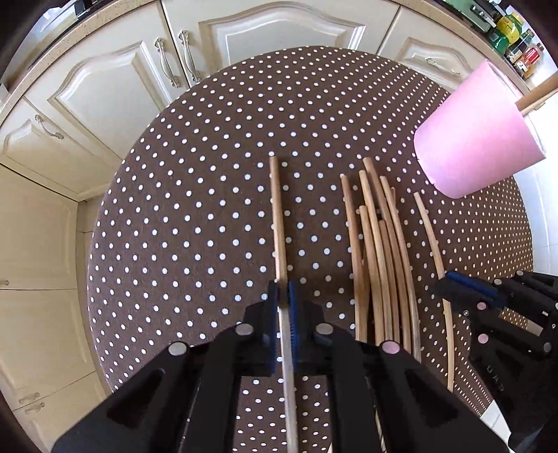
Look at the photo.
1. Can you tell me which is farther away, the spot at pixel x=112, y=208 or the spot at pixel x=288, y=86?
The spot at pixel x=288, y=86.
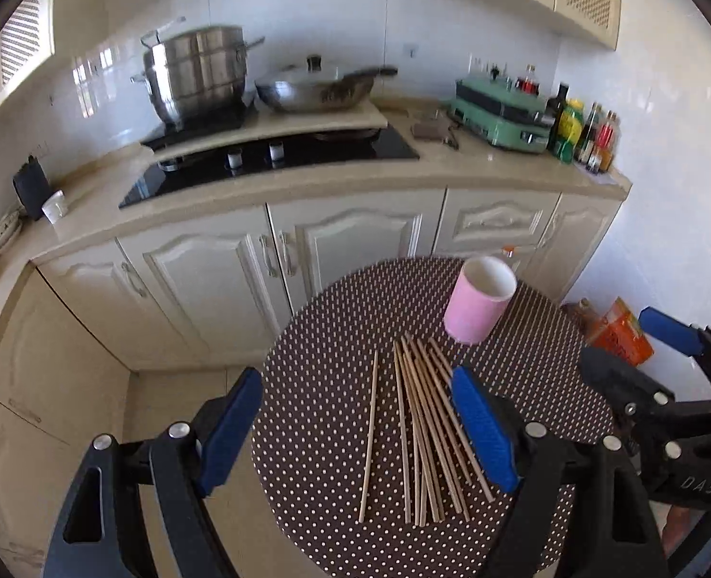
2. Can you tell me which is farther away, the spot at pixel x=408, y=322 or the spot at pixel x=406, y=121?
The spot at pixel x=406, y=121.
